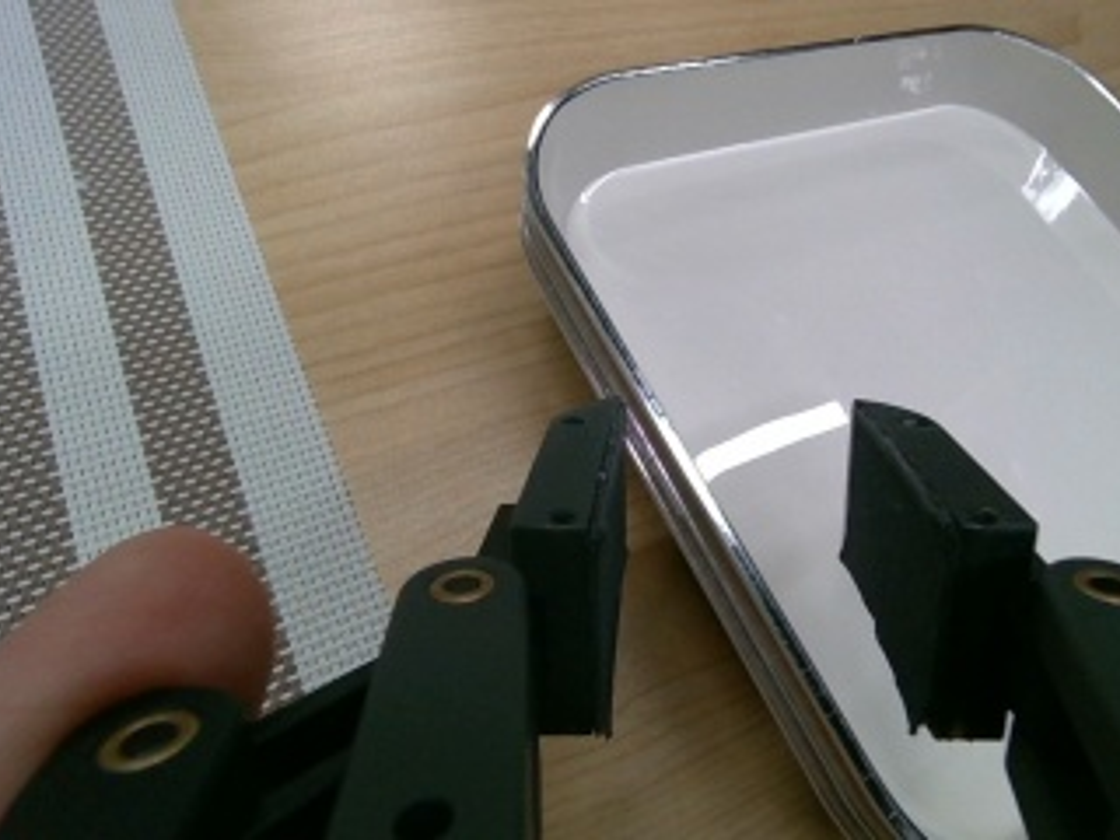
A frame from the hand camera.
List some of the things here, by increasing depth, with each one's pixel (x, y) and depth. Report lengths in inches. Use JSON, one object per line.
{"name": "black plastic part", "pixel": [446, 740], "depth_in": 2.4}
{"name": "black plastic part", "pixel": [568, 523], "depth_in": 3.4}
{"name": "black plastic part", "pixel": [939, 554], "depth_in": 3.4}

